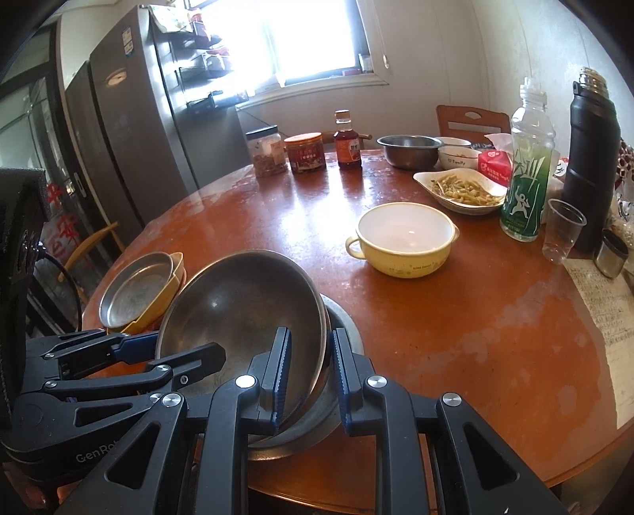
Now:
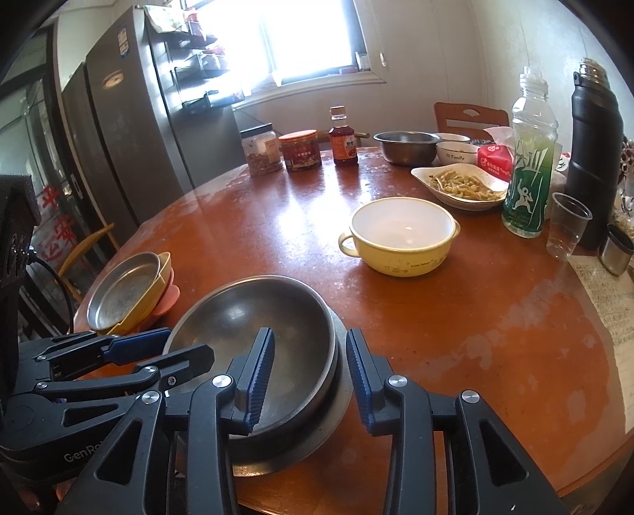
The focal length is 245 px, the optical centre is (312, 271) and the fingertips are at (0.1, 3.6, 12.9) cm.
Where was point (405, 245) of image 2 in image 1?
[408, 248]
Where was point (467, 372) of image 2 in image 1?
[463, 366]
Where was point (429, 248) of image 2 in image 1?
[431, 252]
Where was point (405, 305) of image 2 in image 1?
[408, 304]
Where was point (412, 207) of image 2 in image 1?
[414, 212]
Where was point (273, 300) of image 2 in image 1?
[281, 299]
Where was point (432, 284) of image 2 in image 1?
[433, 285]
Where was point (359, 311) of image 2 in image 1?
[365, 310]
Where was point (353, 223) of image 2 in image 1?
[359, 227]
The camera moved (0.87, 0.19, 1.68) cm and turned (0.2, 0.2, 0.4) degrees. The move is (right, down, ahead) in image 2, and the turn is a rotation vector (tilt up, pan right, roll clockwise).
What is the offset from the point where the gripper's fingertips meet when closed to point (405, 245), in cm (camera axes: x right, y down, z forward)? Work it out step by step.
In image 1: (408, 248)
Lens distortion: small
Corrected for the turn = (408, 248) rotated by (-0.2, -0.2, -0.4) degrees = (407, 248)
Shift in y = 248 - 245 = 3 px, too small to triangulate
Depth ≈ 26.7 cm
Right of the camera ≈ 10.7 cm
Down from the camera ≈ -3.0 cm
From the fingertips = (right, down, depth) - fingertips = (10.7, -3.0, 26.7) - (0.1, 3.6, 12.9) = (10.6, -6.6, 13.8) cm
Would closing now pinch that exact spot? no
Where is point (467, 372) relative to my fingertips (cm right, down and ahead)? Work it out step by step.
In image 1: (463, 366)
Lens distortion: too large to triangulate
Depth ≈ 14.9 cm
Right of the camera ≈ 11.9 cm
Down from the camera ≈ 7.8 cm
From the fingertips = (right, down, depth) - fingertips = (11.9, 7.8, 14.9) - (0.1, 3.6, 12.9) = (11.8, 4.2, 2.0) cm
Would closing now pinch that exact spot? no
